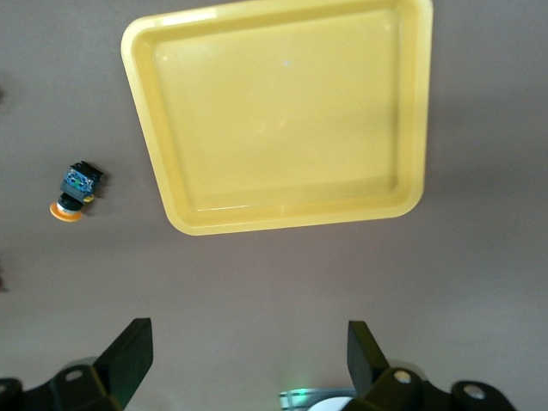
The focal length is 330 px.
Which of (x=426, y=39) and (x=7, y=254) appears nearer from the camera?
(x=426, y=39)

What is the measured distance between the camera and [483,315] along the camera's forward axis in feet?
1.699

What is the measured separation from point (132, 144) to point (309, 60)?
24.8 centimetres

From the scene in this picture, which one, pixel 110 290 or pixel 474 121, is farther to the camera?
pixel 110 290

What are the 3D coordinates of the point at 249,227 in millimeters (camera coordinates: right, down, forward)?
(-34, 30, 450)

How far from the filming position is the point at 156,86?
401 mm

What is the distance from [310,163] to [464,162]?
0.644ft

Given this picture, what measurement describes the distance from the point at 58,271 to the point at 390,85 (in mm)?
556

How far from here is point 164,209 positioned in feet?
1.549

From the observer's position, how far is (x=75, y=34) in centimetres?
38.7

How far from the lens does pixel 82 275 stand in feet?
1.728

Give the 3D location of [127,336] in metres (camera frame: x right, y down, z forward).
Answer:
(-0.058, 0.052, 0.131)

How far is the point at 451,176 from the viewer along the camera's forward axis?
430 mm

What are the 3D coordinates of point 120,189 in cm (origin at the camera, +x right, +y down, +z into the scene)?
(-21.5, -2.2, 46.4)

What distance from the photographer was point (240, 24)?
36.6 centimetres

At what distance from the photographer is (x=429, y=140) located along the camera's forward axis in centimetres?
41.3

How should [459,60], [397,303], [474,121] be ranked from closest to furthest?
[459,60] → [474,121] → [397,303]

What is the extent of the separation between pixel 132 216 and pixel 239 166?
176 millimetres

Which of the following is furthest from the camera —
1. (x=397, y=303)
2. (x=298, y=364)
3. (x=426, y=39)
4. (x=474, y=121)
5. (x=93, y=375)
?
(x=298, y=364)

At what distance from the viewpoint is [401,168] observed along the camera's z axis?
16.63 inches

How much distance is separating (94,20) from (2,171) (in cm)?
25.3

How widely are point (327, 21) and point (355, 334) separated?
34.6cm

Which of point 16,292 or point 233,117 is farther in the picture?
point 16,292
